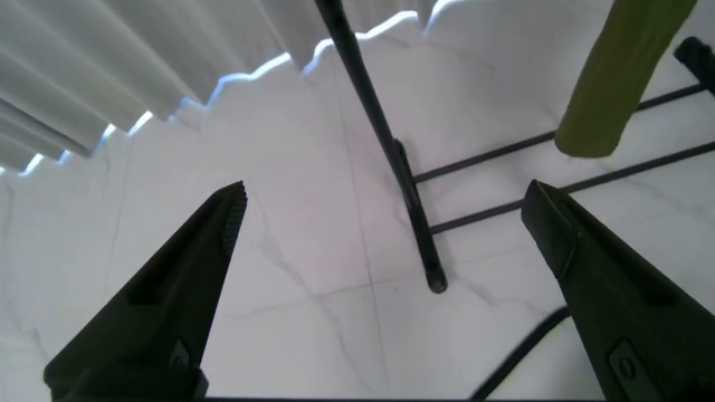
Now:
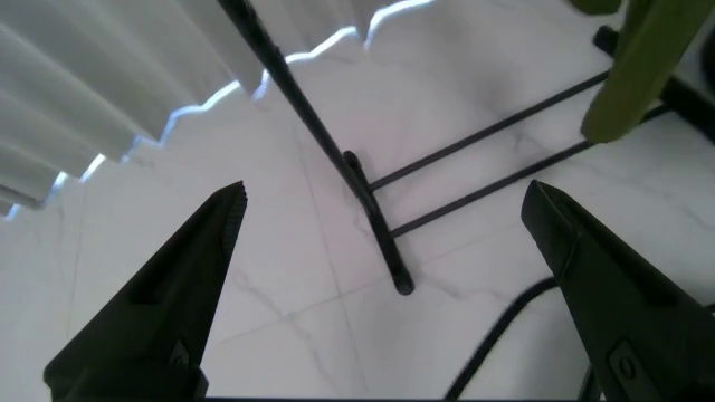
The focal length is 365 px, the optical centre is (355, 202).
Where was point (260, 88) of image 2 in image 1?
[311, 63]
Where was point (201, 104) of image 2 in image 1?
[250, 72]
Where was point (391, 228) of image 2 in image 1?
[431, 224]
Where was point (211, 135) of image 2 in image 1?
[258, 106]
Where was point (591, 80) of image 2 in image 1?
[669, 95]
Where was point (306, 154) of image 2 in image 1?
[351, 137]
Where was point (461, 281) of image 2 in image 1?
[497, 288]
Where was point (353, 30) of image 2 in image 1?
[414, 15]
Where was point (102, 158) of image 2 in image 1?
[149, 115]
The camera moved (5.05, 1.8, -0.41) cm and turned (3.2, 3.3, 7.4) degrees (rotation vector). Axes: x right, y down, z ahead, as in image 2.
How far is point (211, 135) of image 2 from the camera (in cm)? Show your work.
Match in image 1: (258, 106)
Lens distortion: small
Without the rotation = (258, 106) rotated by (-3.2, -3.3, -7.4) degrees = (226, 141)
Parallax in x = 226 - 211 = 15 px
Pixels from centre = 226 - 355 = -129 px
Depth = (focal length * move right - pixels from centre * move ahead) / parallax = (365 * 5.05 - (-129) * (-0.41)) / 15 = (1843.25 - 52.89) / 15 = 1790.36 / 15 = 119.4 cm
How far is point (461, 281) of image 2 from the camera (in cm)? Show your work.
Match in image 1: (497, 288)
Lens distortion: small
Without the rotation = (497, 288) rotated by (-3.2, -3.3, -7.4) degrees = (486, 290)
Parallax in x = 486 - 461 = 25 px
Pixels from centre = 486 - 355 = 131 px
Depth = (focal length * move right - pixels from centre * move ahead) / parallax = (365 * 5.05 - 131 * (-0.41)) / 25 = (1843.25 - (-53.71)) / 25 = 1896.96 / 25 = 75.9 cm
